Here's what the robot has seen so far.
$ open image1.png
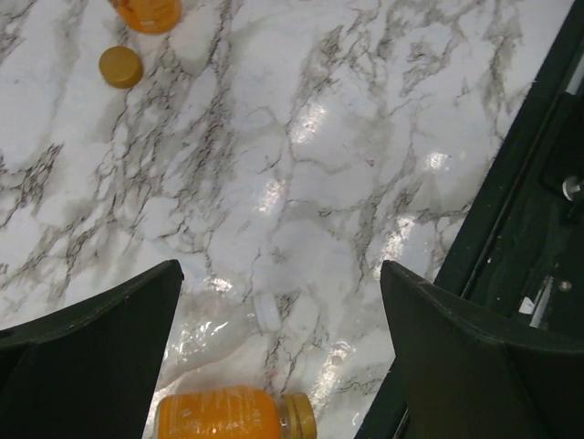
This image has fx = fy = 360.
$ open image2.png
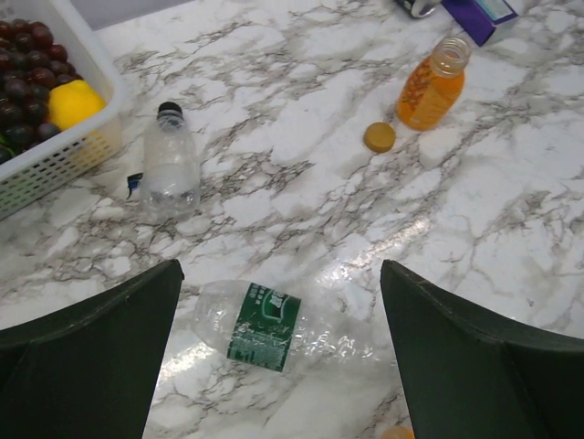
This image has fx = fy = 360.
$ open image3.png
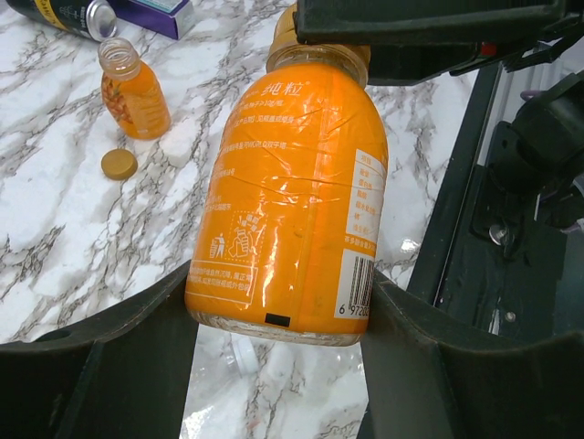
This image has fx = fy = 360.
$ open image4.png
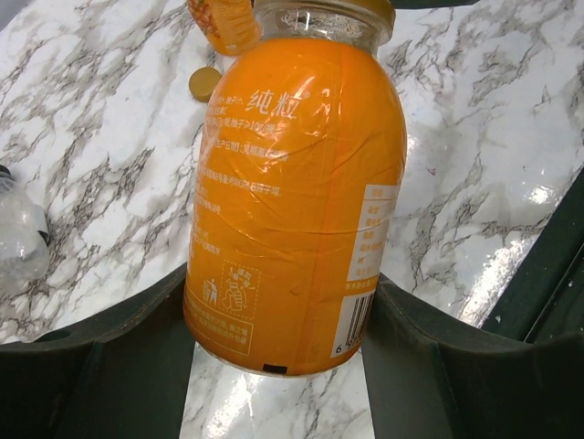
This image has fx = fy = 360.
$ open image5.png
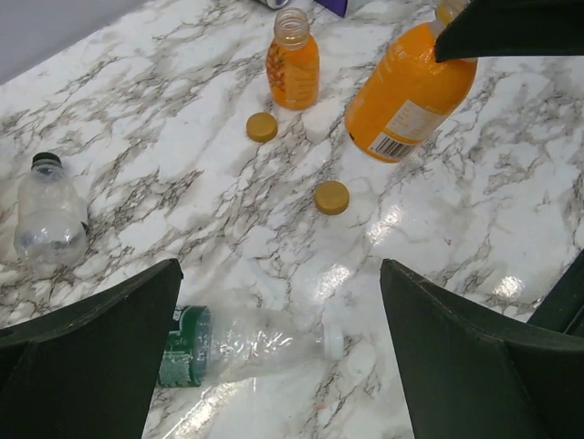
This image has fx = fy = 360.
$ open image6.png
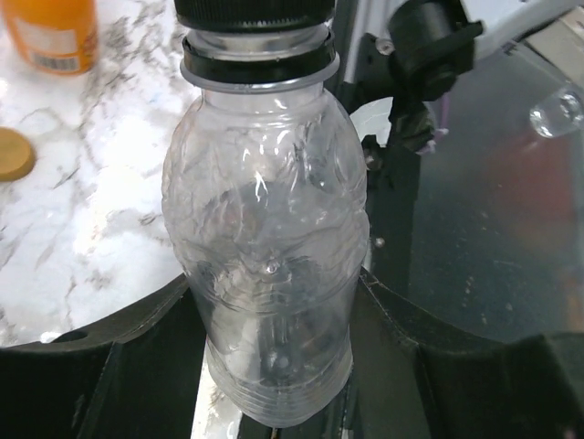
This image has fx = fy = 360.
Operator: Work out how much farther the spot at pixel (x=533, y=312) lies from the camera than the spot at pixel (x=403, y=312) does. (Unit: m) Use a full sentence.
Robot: The range offset of the spot at pixel (x=533, y=312) beyond the spot at pixel (x=403, y=312) is 0.398 m.
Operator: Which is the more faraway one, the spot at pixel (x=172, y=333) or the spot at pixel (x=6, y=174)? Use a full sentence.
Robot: Ranking the spot at pixel (x=172, y=333) and the spot at pixel (x=6, y=174) by depth, the farther comes out as the spot at pixel (x=6, y=174).
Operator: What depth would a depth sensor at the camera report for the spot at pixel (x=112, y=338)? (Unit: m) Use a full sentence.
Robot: Measured from the camera, the spot at pixel (x=112, y=338) is 0.073 m away.
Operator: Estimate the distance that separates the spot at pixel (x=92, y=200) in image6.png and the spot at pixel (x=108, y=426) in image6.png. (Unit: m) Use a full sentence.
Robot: The actual distance between the spot at pixel (x=92, y=200) in image6.png and the spot at pixel (x=108, y=426) in image6.png is close to 0.263 m.
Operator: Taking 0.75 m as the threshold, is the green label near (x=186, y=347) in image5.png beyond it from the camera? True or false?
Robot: false
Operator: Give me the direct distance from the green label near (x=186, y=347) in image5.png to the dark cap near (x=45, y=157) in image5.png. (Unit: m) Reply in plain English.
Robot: Straight-line distance, the green label near (x=186, y=347) in image5.png to the dark cap near (x=45, y=157) in image5.png: 0.302 m.
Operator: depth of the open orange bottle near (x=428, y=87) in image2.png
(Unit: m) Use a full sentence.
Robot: From where the picture was taken, the open orange bottle near (x=428, y=87) in image2.png is about 0.413 m away.
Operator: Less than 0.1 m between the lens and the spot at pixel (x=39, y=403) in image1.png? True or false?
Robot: true
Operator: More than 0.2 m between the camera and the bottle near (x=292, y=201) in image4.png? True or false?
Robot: false
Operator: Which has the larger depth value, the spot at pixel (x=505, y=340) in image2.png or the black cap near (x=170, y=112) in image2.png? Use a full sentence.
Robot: Of the pair the spot at pixel (x=505, y=340) in image2.png and the black cap near (x=170, y=112) in image2.png, the one farther out is the black cap near (x=170, y=112) in image2.png.
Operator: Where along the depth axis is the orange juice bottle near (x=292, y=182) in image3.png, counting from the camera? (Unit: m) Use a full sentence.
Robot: The orange juice bottle near (x=292, y=182) in image3.png sits 0.102 m from the camera.
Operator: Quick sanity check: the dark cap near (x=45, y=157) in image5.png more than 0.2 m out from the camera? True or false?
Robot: true
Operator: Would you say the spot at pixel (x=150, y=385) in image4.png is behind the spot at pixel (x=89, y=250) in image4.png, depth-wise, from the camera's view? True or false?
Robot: false
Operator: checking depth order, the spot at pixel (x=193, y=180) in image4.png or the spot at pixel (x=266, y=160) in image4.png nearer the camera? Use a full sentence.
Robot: Looking at the spot at pixel (x=193, y=180) in image4.png and the spot at pixel (x=266, y=160) in image4.png, the camera sits closer to the spot at pixel (x=266, y=160) in image4.png.
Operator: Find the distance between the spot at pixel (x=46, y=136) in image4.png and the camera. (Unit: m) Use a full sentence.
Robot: The z-distance from the camera to the spot at pixel (x=46, y=136) in image4.png is 0.434 m.
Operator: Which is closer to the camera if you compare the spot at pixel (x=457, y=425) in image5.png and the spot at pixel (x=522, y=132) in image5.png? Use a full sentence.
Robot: Looking at the spot at pixel (x=457, y=425) in image5.png and the spot at pixel (x=522, y=132) in image5.png, what sits nearer the lens is the spot at pixel (x=457, y=425) in image5.png.
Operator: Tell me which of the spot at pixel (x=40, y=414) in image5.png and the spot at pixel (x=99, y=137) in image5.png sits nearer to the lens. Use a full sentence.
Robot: Of the spot at pixel (x=40, y=414) in image5.png and the spot at pixel (x=99, y=137) in image5.png, the camera is closer to the spot at pixel (x=40, y=414) in image5.png.
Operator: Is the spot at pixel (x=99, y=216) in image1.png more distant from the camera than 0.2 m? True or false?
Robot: true
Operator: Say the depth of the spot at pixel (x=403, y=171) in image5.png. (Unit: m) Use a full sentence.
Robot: The distance from the camera to the spot at pixel (x=403, y=171) in image5.png is 0.434 m.
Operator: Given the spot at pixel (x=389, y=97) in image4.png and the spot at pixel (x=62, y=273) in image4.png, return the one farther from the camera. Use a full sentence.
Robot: Depth comparison of the spot at pixel (x=389, y=97) in image4.png and the spot at pixel (x=62, y=273) in image4.png: the farther is the spot at pixel (x=62, y=273) in image4.png.
